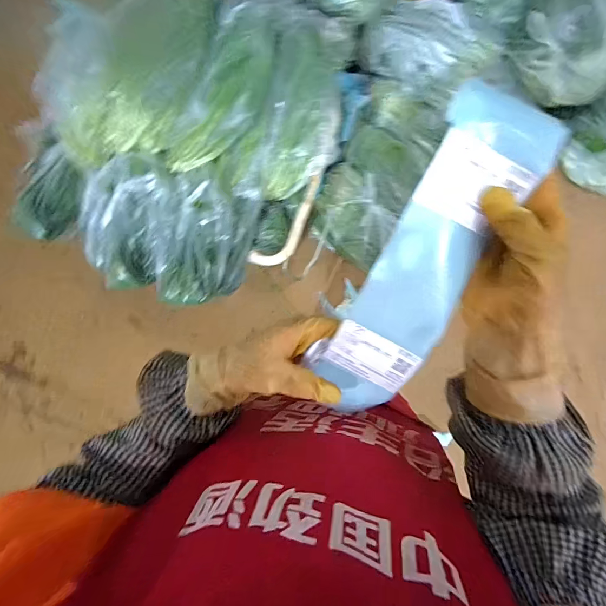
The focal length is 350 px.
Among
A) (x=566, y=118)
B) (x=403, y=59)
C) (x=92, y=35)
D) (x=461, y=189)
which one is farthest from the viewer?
(x=566, y=118)

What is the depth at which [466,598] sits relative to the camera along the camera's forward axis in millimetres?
188

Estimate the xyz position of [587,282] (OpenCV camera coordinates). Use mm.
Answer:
(1041, -76, 1264)

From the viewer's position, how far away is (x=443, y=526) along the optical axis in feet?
0.775

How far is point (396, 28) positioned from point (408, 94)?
0.668ft

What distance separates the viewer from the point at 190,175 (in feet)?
2.872

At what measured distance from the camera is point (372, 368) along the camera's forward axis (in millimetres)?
310

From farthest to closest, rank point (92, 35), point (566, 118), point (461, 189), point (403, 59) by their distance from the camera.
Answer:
point (566, 118) → point (403, 59) → point (92, 35) → point (461, 189)

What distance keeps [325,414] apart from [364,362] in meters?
0.088

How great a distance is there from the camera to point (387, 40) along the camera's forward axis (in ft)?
3.532

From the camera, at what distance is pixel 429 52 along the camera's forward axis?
1.063m

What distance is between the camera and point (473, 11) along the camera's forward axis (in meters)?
1.116

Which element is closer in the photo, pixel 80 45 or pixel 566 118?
pixel 80 45

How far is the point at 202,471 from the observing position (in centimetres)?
26.7

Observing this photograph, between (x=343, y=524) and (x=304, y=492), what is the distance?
0.031m

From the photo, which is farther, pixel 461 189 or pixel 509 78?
pixel 509 78

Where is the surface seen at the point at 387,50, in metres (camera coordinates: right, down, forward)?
(0.262, -0.786, 1.077)

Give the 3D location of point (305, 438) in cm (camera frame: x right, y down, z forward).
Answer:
(0.3, 11.5, 29.3)

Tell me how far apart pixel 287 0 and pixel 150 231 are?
0.864 metres

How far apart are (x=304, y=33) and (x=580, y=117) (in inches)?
39.22

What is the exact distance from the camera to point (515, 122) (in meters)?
1.165

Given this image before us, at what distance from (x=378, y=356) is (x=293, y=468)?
0.377 feet

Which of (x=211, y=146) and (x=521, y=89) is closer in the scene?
(x=211, y=146)
